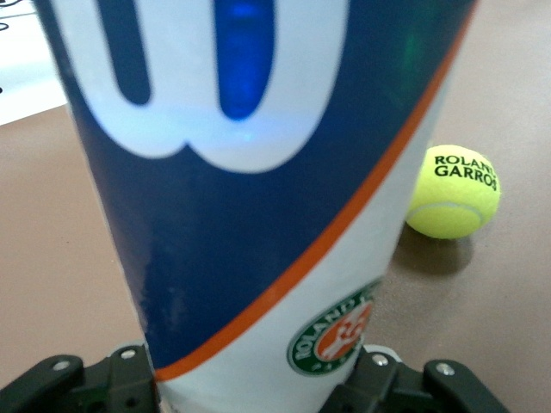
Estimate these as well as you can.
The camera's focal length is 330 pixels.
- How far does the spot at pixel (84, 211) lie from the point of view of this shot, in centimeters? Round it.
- approximately 27 centimeters
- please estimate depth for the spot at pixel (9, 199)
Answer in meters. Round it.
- approximately 0.28 meters
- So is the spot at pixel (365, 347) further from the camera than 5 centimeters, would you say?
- yes
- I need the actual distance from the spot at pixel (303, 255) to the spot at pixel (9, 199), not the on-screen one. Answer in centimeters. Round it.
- approximately 32 centimeters
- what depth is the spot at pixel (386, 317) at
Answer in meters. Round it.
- approximately 0.21 meters
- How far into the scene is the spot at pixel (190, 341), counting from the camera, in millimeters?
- approximately 75 millimeters
